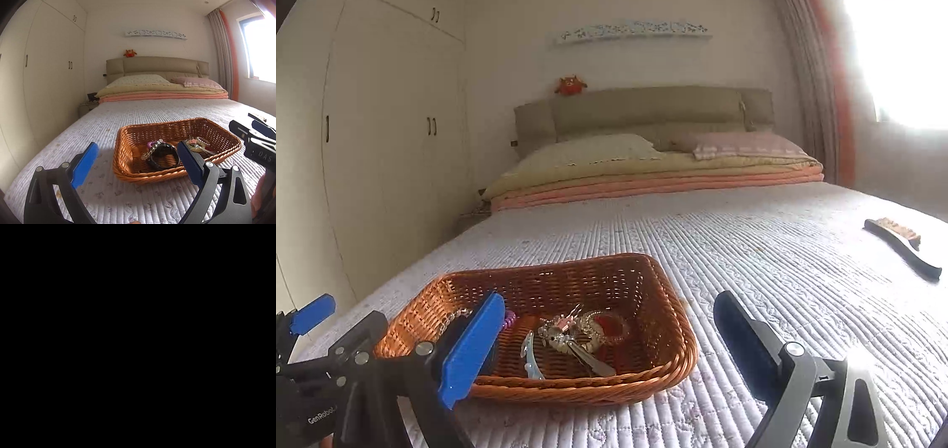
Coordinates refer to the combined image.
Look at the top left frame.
Question: What's the camera's distance to the spot at pixel (127, 156)?
Answer: 21.8 centimeters

Question: Let me check the distance from the spot at pixel (157, 75) to the spot at pixel (127, 156).
Answer: 122.3 centimeters

Question: what depth is the spot at pixel (157, 75) at
Answer: 126.2 centimeters

Question: What's the distance from my viewpoint to the spot at pixel (92, 52)?
Answer: 162.6 centimeters

Question: For this image, is the camera closer to the spot at pixel (213, 85) or not, when compared with the spot at pixel (226, 121)?
Answer: No

Question: please estimate depth for the spot at pixel (125, 97)
Answer: 109.9 centimeters

Question: How far is the spot at pixel (181, 82) from where the picture was taken?
Answer: 117.6 centimeters

